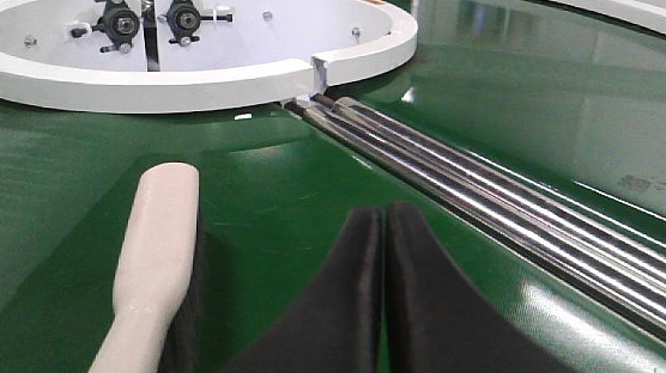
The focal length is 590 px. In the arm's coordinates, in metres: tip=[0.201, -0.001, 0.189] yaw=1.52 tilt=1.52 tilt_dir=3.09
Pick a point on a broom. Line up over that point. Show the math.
Broom: pixel (156, 262)
Going straight down, the gripper lands: below the picture
Error right in the picture ≈ -0.099 m
Error up in the picture ≈ 0.145 m
Picture right, in the arm's axes = (cos(yaw), sin(yaw)) = (cos(1.52), sin(1.52)) = (0.051, 0.999)
Picture up, in the arm's axes = (-sin(yaw), cos(yaw)) = (-0.999, 0.051)
Move = error right × picture right + error up × picture up = -0.099 × (0.051, 0.999) + 0.145 × (-0.999, 0.051) = (-0.150, -0.092) m
Goal = tip + move = (0.201, -0.001) + (-0.150, -0.092) = (0.051, -0.093) m
Length of the move = √((-0.150)² + (-0.092)²) = 0.176 m
Lined up before moving (within 0.02 m)? 0.176 ≥ 0.02, so no
